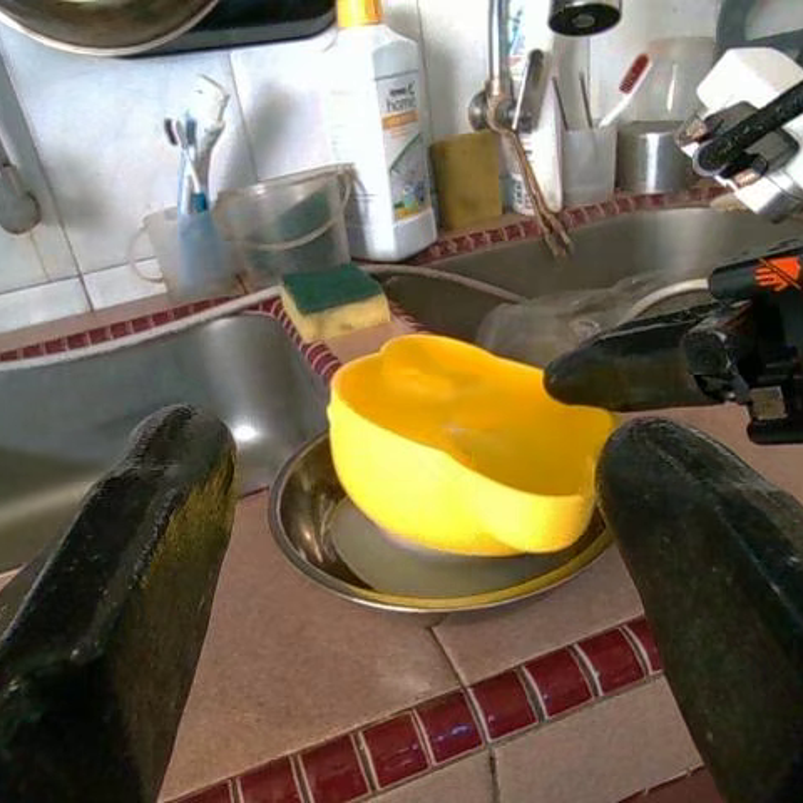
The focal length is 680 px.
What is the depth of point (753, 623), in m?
0.067
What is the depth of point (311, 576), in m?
0.238
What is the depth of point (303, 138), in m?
0.663
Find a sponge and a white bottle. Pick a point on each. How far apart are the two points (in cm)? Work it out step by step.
Sponge: at (333, 301), depth ≈ 50.0 cm
White bottle: at (373, 82), depth ≈ 56.8 cm
Gap across the image ≈ 19.7 cm
Depth gap = 56.8 − 50.0 = 6.8 cm
Total distance = √(gap across the image² + depth gap²) = √(19.7² + 6.8²) = 20.8 cm
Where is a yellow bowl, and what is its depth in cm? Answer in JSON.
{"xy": [449, 475], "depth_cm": 20.6}
